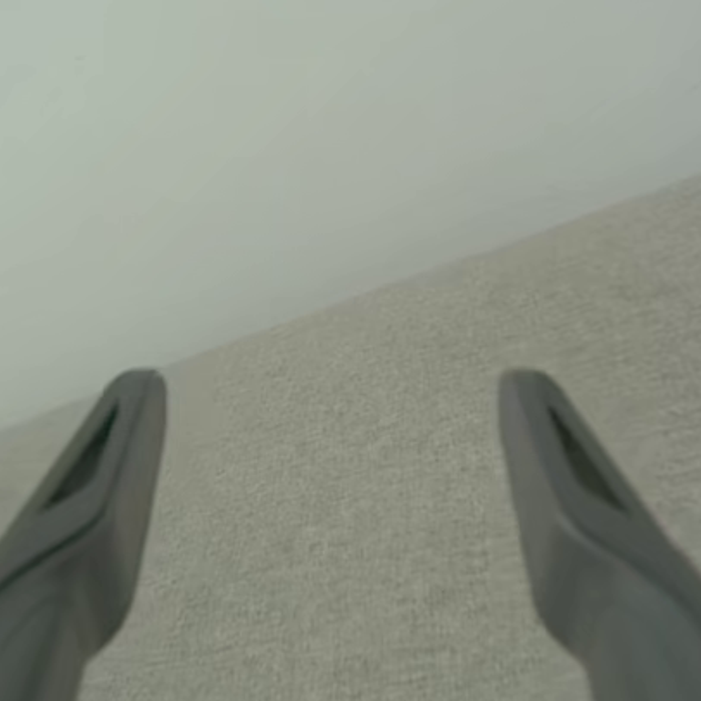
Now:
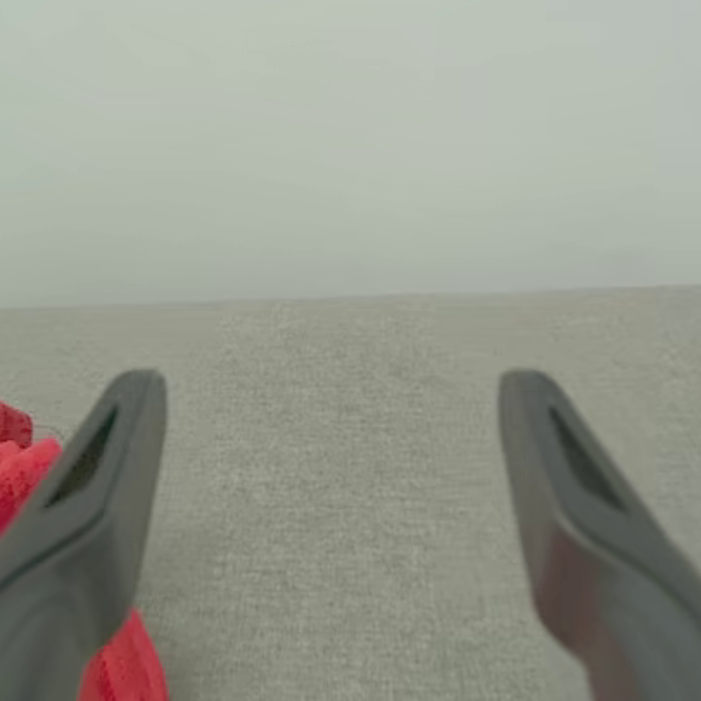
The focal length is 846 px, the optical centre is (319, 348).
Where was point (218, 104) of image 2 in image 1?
[350, 81]
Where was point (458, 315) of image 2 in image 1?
[671, 209]
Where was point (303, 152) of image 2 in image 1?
[450, 98]
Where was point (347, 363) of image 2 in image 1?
[560, 300]
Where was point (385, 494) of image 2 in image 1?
[644, 432]
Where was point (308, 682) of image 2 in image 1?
hidden
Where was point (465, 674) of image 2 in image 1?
out of view
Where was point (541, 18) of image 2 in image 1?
out of view
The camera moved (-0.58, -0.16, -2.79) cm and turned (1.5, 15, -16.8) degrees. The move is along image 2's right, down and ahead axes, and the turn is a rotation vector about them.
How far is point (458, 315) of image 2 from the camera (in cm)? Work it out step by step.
In image 1: (671, 209)
Lens distortion: small
Without the rotation = (671, 209) rotated by (-1.5, -15, 16.8) degrees = (454, 309)
Parallax in y = 309 - 315 = -6 px, too small to triangulate
Depth ≈ 45.7 cm
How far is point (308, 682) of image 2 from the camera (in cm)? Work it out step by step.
In image 1: hidden, so can't triangulate
Depth ≈ 25.6 cm
